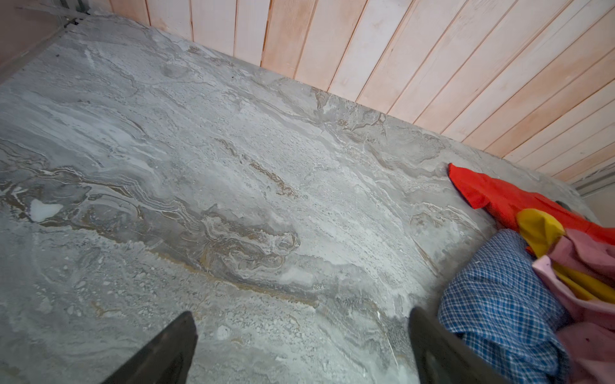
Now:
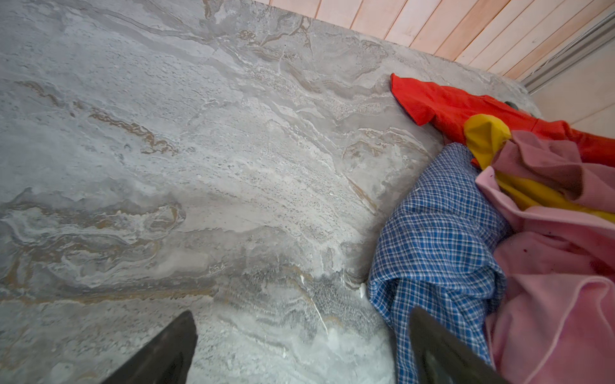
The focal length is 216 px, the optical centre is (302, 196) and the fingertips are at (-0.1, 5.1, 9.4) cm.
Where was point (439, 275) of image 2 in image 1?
[504, 338]
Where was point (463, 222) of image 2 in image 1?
[523, 297]
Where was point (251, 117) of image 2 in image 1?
[344, 180]
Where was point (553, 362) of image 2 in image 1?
out of view
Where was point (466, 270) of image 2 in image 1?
[528, 342]
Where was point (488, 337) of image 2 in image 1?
out of view
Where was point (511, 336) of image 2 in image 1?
out of view
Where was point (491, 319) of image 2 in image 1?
out of view
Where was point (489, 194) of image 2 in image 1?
[547, 280]
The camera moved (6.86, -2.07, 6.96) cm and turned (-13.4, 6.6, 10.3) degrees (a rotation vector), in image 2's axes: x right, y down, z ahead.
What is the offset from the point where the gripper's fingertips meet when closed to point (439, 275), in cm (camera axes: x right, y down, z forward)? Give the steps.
Same point in image 1: (504, 338)
Lens distortion: small, but non-square pixels can throw off triangulation
Depth ≈ 17.2 cm
Right of the camera ≈ 11.0 cm
Down from the camera ≈ 5.9 cm
Offset = (right, down, depth) - fingertips = (11.0, 5.9, 17.2) - (-0.1, 5.1, 9.4) = (11.1, 0.8, 7.8) cm
Between the fingers? no
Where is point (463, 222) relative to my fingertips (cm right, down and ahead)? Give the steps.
Same point in image 1: (523, 297)
Lens distortion: small, but non-square pixels can throw off triangulation
Depth ≈ 19.7 cm
Right of the camera ≈ 14.7 cm
Down from the camera ≈ 2.2 cm
Offset = (right, down, depth) - fingertips = (14.7, 2.2, 19.7) - (-0.1, 5.1, 9.4) = (14.8, -2.9, 10.3) cm
Between the fingers? no
